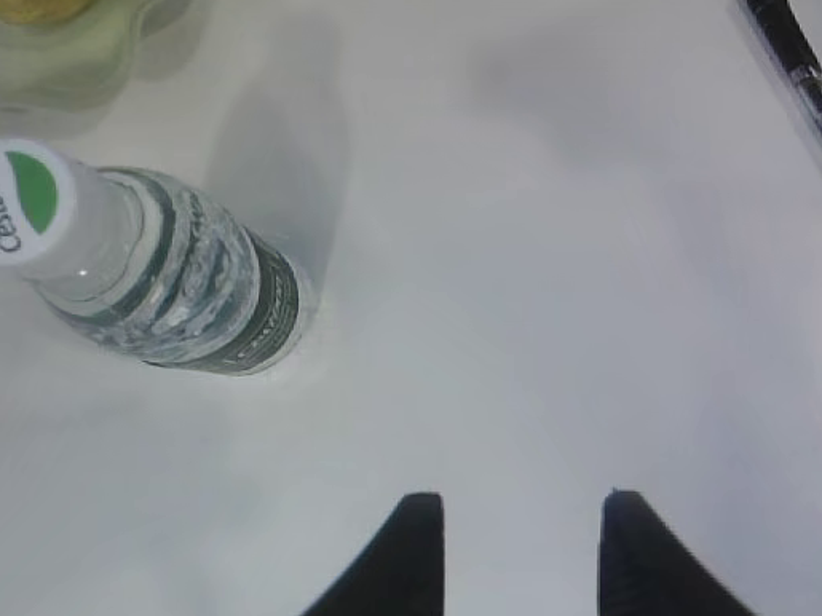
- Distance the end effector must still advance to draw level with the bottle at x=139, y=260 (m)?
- 0.118m
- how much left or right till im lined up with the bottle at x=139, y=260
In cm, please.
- left 10.8cm
